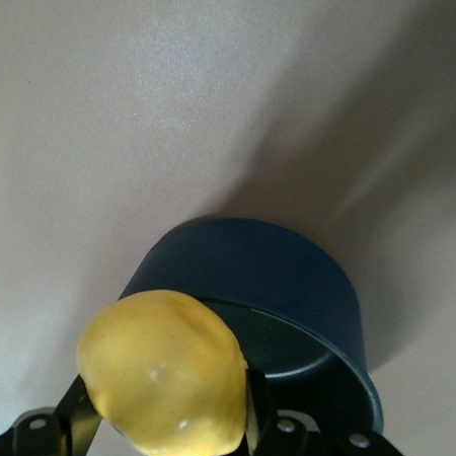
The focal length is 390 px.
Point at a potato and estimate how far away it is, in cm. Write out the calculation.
Location: (163, 374)
Opposite edges: (96, 409), (239, 349)
Size in pixels = sqrt((239 - 96)**2 + (409 - 349)**2) = 155 px
Real size ~ 5.1 cm
Depth = focal length * real size / size in pixels = 390 * 5.1 / 155 = 12.8 cm
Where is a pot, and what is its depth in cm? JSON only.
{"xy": [280, 305], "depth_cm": 18.3}
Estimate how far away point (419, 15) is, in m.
0.166
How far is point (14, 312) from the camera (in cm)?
35.5
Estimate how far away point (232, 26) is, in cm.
18.7
